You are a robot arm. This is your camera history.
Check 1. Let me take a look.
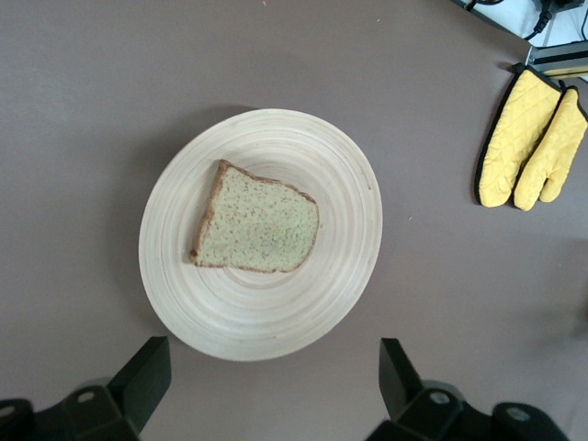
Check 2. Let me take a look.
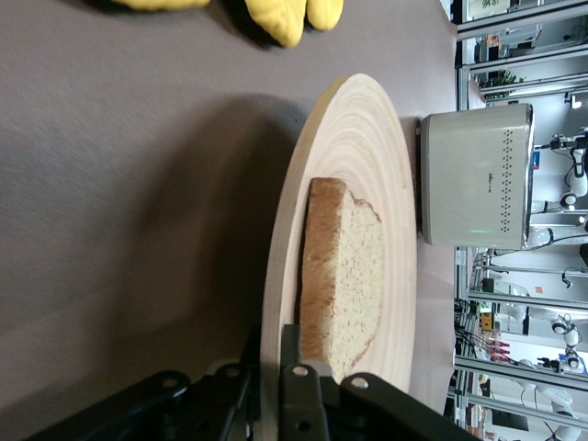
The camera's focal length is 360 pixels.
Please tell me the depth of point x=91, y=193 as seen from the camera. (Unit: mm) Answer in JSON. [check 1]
{"estimate_mm": 357}
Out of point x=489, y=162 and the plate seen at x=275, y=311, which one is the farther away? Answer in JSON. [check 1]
{"estimate": "point x=489, y=162"}
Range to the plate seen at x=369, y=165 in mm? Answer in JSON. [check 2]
{"estimate_mm": 267}
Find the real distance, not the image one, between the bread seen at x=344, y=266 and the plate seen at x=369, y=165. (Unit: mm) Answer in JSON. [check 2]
{"estimate_mm": 111}
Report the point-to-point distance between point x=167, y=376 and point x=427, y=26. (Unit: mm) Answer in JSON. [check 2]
{"estimate_mm": 834}
